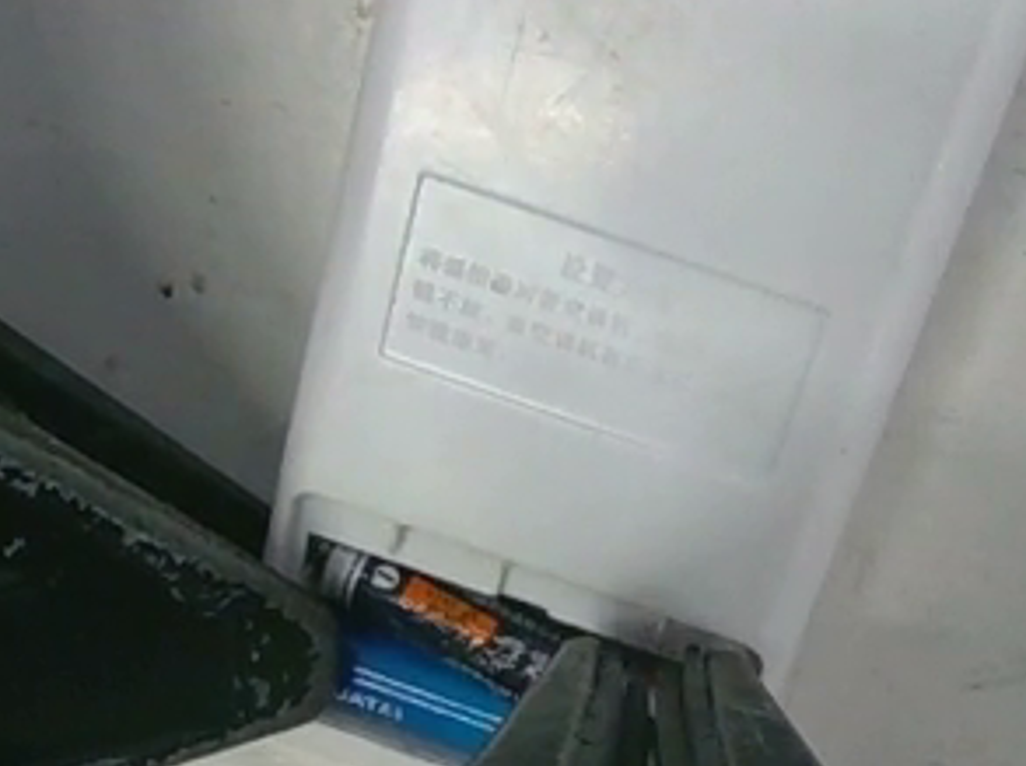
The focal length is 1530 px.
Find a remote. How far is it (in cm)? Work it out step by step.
Position in the image: (744, 33)
Edges: (376, 28), (984, 163)
Apparent size = sqrt((984 - 376)^2 + (163 - 28)^2) = 623 px
True size: about 5.3 cm
Depth = focal length * true size / apparent size = 1530 * 5.3 / 623 = 13.0 cm
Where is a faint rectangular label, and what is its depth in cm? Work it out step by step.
Position in the image: (604, 320)
Edges: (400, 263), (796, 403)
Apparent size = sqrt((796 - 400)^2 + (403 - 263)^2) = 420 px
True size: about 3.8 cm
Depth = focal length * true size / apparent size = 1530 * 3.8 / 420 = 13.8 cm
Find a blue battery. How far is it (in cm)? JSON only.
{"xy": [421, 673], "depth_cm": 15.8}
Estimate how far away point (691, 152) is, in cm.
12.9
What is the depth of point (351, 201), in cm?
13.8
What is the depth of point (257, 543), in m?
0.160
